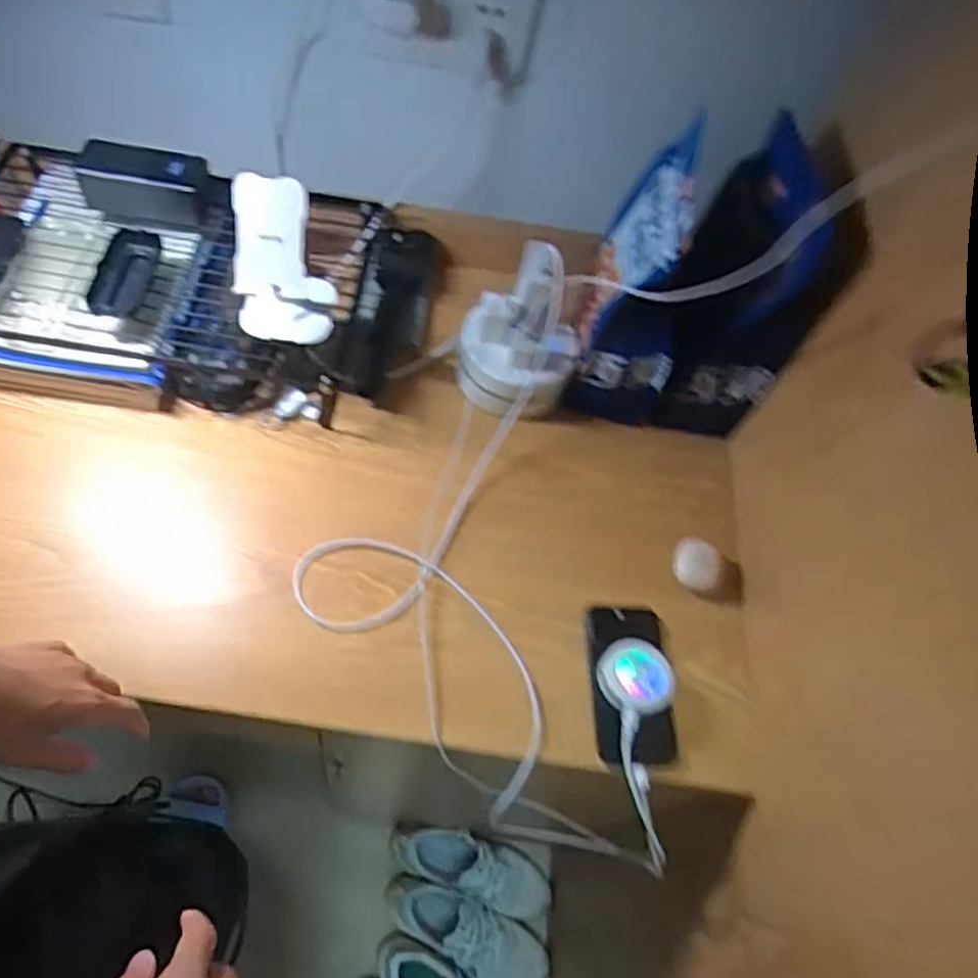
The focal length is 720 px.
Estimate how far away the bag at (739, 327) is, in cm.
71.5
